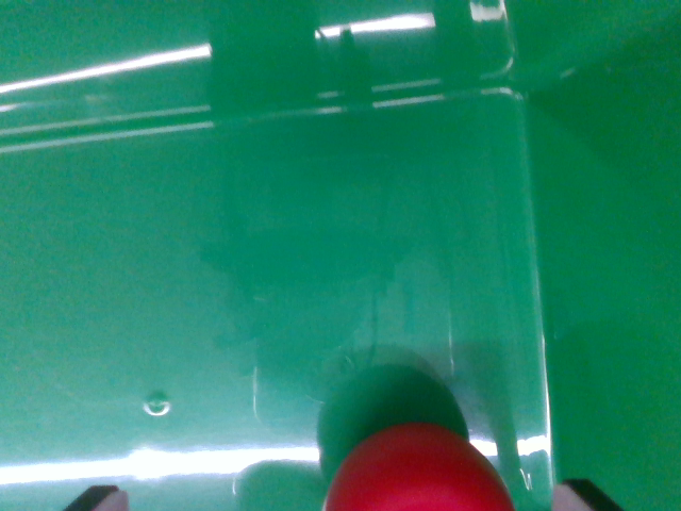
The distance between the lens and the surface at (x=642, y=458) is 0.23 m.
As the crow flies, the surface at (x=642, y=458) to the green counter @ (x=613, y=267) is 0.07 m.
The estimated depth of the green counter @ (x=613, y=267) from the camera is 0.23 m.
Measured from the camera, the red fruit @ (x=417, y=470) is 0.24 m away.
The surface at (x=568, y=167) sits 0.25 m from the camera.
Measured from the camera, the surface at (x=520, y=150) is 0.28 m away.
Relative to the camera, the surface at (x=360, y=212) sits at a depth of 0.27 m.
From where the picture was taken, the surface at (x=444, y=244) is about 0.28 m away.
